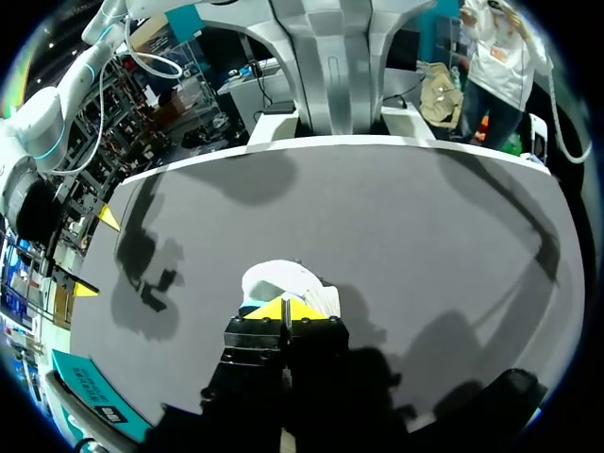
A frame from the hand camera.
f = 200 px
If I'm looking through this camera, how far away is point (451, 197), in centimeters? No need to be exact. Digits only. 26
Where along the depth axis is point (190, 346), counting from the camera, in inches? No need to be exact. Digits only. 9
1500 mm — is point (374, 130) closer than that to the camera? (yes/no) yes
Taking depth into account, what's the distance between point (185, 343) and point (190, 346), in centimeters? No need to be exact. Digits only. 1
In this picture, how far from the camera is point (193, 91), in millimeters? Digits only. 2694
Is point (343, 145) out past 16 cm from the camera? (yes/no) yes
